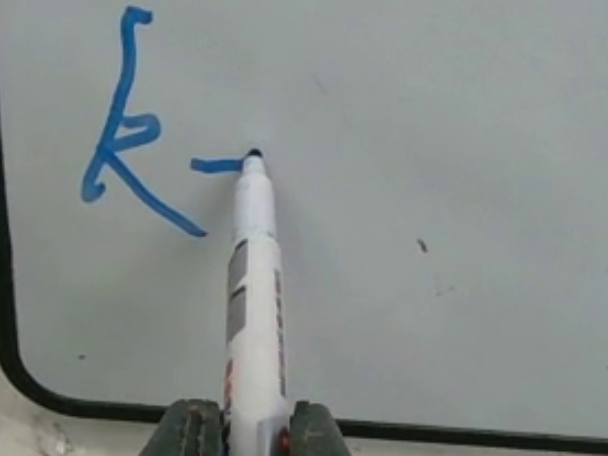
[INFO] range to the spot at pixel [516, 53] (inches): 7.7
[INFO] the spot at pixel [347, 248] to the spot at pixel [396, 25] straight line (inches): 2.1
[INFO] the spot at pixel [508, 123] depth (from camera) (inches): 8.0
